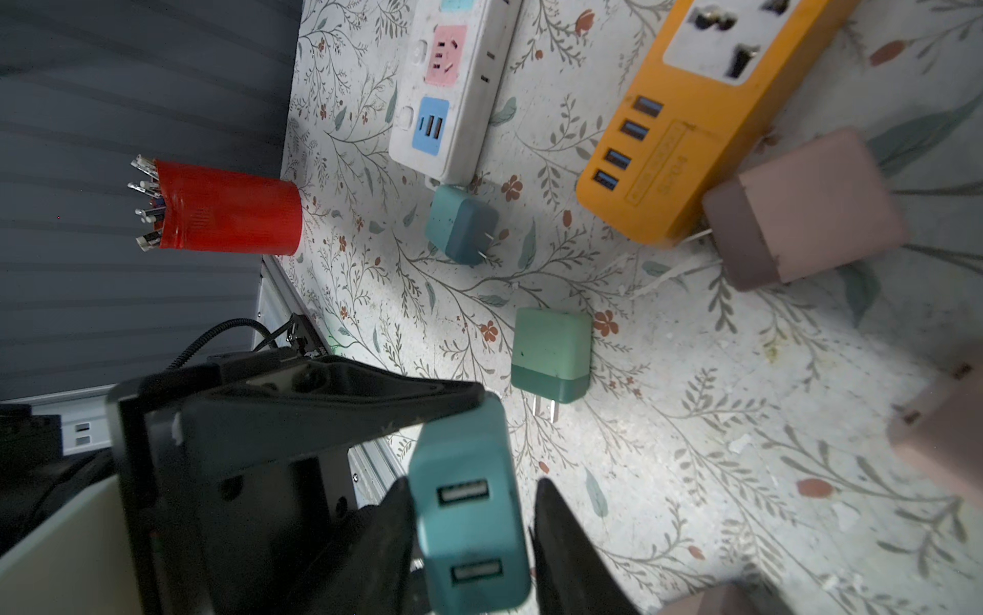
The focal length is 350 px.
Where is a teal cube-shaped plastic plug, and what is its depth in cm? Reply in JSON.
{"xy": [462, 221], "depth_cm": 23.4}
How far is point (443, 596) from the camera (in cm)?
8.2
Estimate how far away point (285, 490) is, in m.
0.123
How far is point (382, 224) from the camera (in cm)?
35.4
